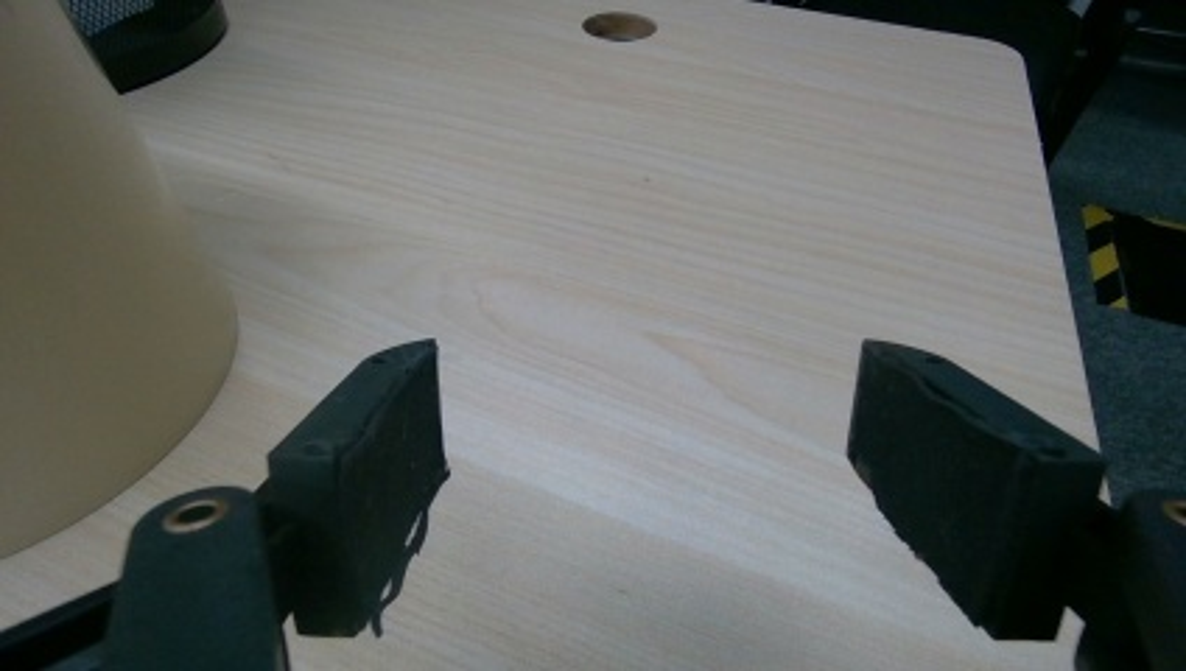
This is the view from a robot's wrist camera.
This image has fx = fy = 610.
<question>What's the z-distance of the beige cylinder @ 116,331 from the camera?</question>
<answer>153 mm</answer>
